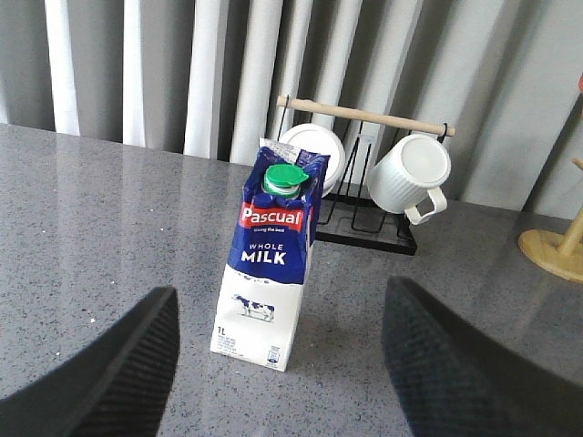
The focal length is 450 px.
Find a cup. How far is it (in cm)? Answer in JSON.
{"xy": [412, 172], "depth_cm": 56.6}
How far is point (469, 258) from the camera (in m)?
0.677
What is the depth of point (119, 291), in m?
0.481
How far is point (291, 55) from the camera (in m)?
0.710
